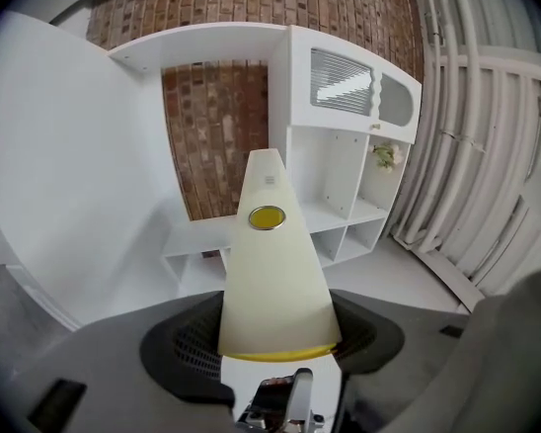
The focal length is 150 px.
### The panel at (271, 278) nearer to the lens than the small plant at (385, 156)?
yep

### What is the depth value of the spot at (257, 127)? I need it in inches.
25.4in

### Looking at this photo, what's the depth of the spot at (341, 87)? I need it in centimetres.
34.8cm

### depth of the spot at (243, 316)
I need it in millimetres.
78mm

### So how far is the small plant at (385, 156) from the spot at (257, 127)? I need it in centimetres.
62.5cm

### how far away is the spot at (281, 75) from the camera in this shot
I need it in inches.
14.3in

